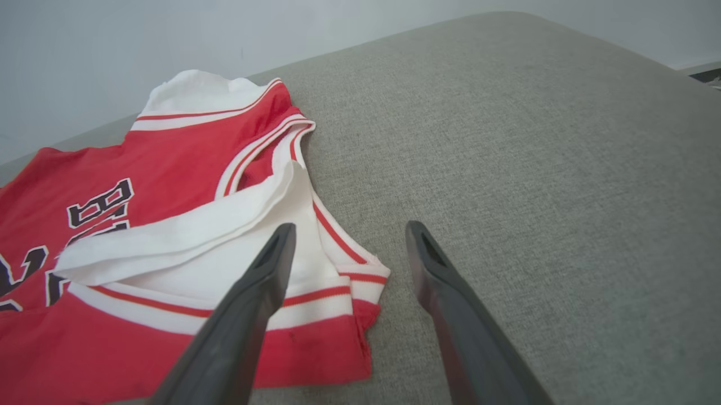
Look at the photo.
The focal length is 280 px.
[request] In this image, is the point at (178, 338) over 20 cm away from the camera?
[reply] no
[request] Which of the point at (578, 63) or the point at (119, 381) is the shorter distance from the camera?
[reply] the point at (119, 381)
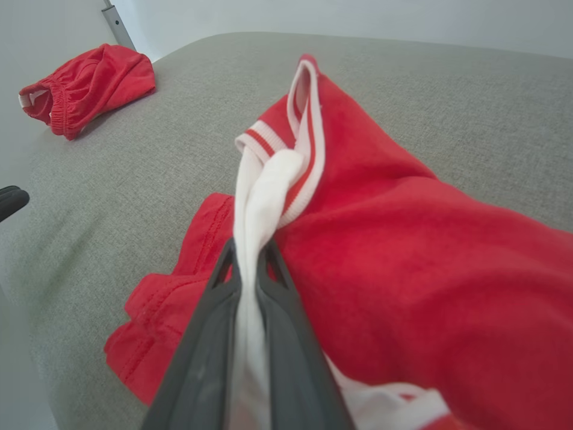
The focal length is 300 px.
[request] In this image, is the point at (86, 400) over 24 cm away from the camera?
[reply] no
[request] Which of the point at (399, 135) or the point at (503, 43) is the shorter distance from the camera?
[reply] the point at (399, 135)
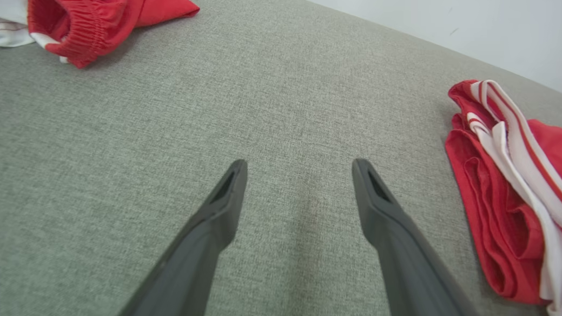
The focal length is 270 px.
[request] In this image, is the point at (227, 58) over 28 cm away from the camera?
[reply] no
